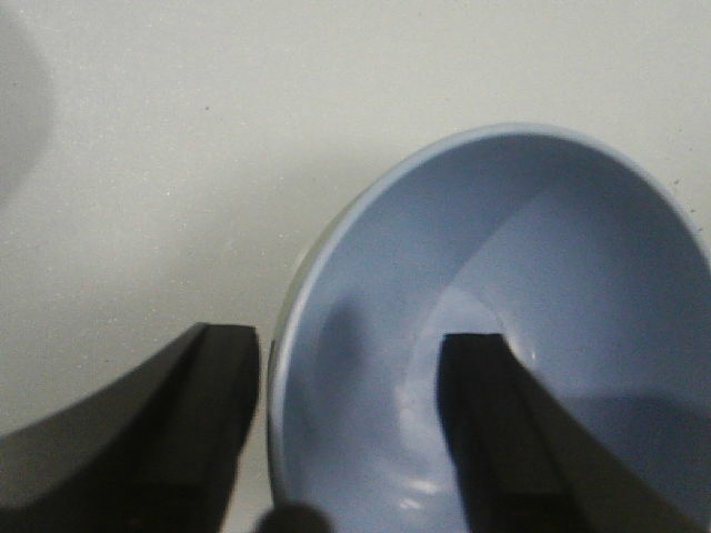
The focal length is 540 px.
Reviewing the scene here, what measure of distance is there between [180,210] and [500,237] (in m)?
0.11

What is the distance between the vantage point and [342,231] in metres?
0.15

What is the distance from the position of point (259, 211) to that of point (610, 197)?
0.12 metres

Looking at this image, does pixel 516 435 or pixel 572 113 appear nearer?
pixel 516 435

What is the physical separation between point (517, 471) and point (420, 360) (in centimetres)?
10.9

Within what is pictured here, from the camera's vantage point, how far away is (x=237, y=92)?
20.1 centimetres

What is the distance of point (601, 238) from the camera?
0.17 meters

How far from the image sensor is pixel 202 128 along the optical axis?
0.20m

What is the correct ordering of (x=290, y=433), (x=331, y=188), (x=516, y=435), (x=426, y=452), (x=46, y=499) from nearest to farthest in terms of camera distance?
(x=46, y=499)
(x=516, y=435)
(x=290, y=433)
(x=426, y=452)
(x=331, y=188)

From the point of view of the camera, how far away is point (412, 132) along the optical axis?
208 mm

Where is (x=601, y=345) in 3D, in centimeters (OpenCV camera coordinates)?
(8.1, 3.4, 18.0)

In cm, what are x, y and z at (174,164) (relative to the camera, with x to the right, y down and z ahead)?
(-6.6, -2.8, 19.8)

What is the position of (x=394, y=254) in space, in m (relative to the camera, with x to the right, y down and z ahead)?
(0.012, 0.004, 0.174)

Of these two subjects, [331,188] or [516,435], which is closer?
[516,435]

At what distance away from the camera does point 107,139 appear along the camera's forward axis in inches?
7.69

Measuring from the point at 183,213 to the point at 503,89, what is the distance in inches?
5.13

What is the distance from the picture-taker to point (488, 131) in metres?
0.21

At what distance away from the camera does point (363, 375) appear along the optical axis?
176mm

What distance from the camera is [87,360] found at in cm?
19.2

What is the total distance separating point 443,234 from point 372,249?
27 millimetres

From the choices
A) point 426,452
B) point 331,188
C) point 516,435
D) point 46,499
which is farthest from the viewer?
point 331,188

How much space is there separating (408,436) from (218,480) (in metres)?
0.11

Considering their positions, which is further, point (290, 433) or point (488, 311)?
point (488, 311)
